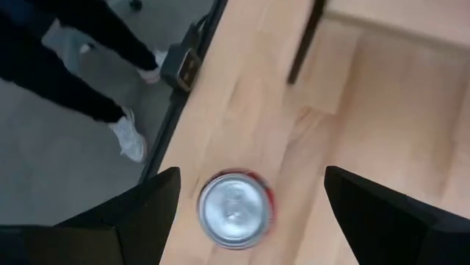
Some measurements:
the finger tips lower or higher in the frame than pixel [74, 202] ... higher
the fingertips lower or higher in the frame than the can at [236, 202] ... higher
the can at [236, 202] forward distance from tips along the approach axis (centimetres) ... 6
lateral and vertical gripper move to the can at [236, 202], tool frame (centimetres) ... left 1, then down 6
